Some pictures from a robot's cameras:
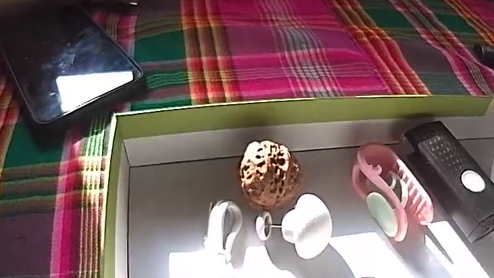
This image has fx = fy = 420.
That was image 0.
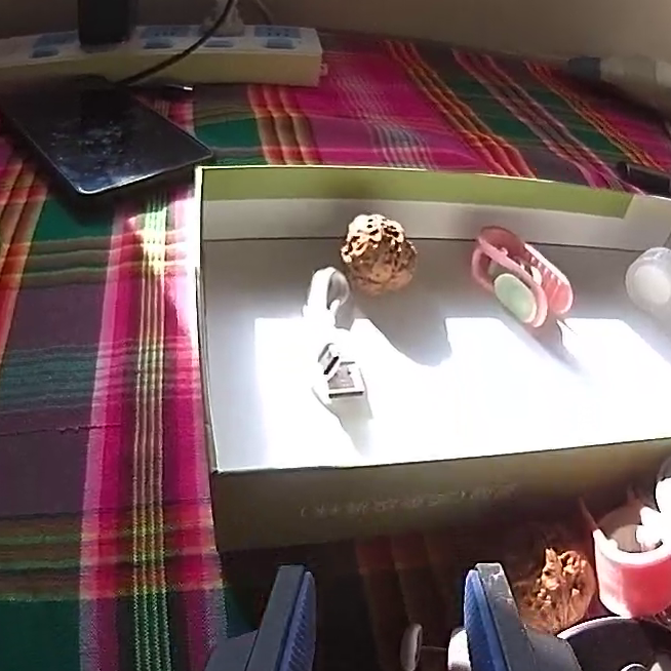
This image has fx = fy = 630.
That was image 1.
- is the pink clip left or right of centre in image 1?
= right
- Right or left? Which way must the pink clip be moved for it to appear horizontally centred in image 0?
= left
